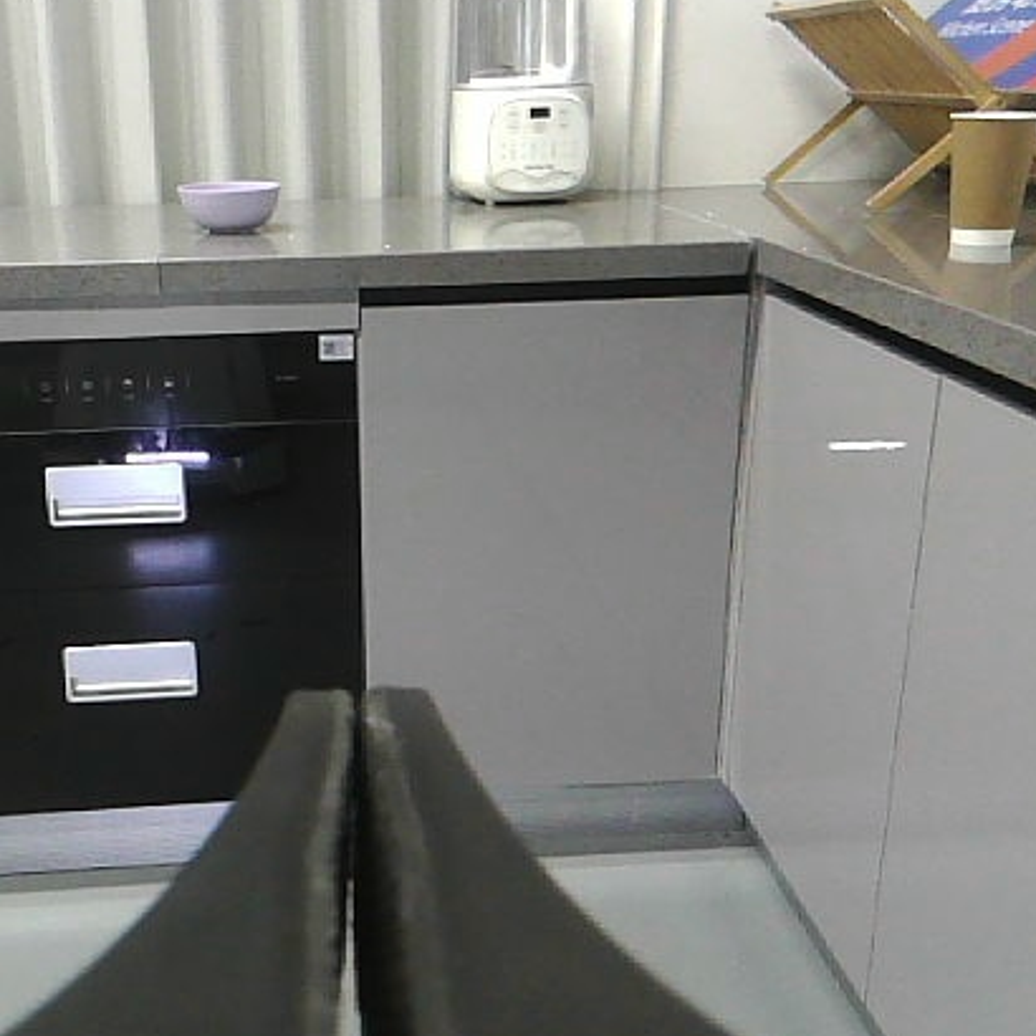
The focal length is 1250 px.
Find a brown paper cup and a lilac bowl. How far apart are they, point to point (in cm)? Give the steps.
Brown paper cup: pixel (991, 175), depth ≈ 131.2 cm
Lilac bowl: pixel (231, 205), depth ≈ 159.3 cm
Offset in the image plane ≈ 82.0 cm
Depth offset = 159.3 - 131.2 = 28.1 cm
Total distance = sqrt(offset in the image plane^2 + depth offset^2) = sqrt(82.0^2 + 28.1^2) = 86.7 cm
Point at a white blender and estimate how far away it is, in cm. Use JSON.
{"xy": [524, 77], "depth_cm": 184.2}
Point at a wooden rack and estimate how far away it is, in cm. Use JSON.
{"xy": [893, 51], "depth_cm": 165.6}
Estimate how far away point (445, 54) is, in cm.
200.1
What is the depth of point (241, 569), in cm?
156.9
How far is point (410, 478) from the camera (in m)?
1.54
